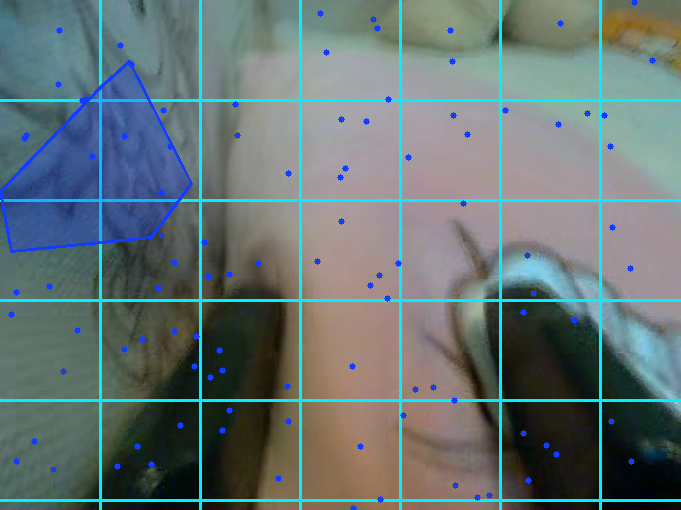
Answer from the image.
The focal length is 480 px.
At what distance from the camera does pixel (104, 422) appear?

3.2 in

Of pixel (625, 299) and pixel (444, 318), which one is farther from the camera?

pixel (625, 299)

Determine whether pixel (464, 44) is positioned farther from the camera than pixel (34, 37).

yes

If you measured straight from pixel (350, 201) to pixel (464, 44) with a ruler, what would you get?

36.3 in

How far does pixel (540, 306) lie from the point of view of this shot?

3.5 in

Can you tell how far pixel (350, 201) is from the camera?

4.7 in

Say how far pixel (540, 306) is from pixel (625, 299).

2.1 in

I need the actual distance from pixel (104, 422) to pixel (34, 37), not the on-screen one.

2.6 in

